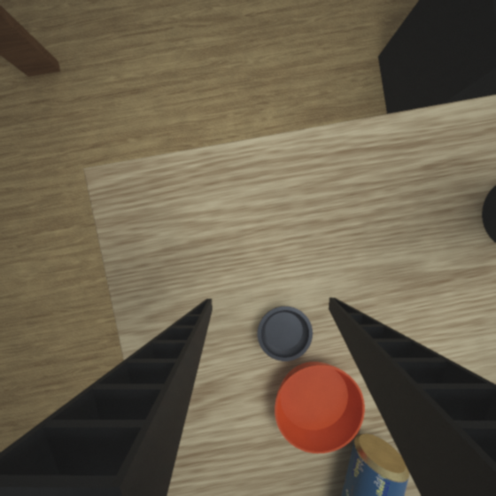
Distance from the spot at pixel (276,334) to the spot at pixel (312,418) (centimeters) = 11.2
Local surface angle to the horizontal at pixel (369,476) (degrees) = 50
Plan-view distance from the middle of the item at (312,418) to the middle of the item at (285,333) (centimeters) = 8.9
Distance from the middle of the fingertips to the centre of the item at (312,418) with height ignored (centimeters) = 16.6
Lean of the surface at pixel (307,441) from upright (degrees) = 20
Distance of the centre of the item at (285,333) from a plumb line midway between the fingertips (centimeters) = 7.7
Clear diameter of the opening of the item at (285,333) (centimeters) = 5.6
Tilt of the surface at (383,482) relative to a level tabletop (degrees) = 25
